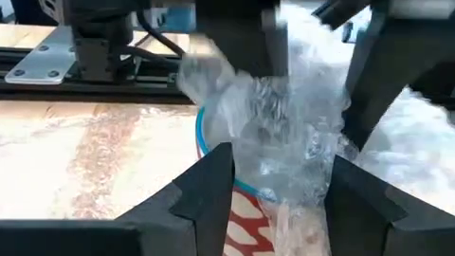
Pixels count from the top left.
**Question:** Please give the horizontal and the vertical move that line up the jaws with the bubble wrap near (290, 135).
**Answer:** For the TCP to aim directly at the bubble wrap near (290, 135), the required in-plane correction is 0.6 cm to the right and 0.9 cm up.

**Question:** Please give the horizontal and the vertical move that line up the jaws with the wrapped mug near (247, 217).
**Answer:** For the TCP to aim directly at the wrapped mug near (247, 217), the required in-plane correction is 0.9 cm to the left and 1.8 cm down.

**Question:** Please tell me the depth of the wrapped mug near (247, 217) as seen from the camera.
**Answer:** In this image, the depth of the wrapped mug near (247, 217) is roughly 10.8 cm.

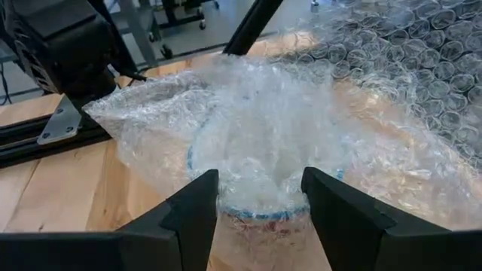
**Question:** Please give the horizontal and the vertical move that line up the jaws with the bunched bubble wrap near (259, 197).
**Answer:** For the TCP to aim directly at the bunched bubble wrap near (259, 197), the required in-plane correction is 0.3 cm to the left and 0.8 cm down.

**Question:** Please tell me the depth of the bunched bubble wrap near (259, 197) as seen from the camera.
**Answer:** In this image, the depth of the bunched bubble wrap near (259, 197) is roughly 11.0 cm.

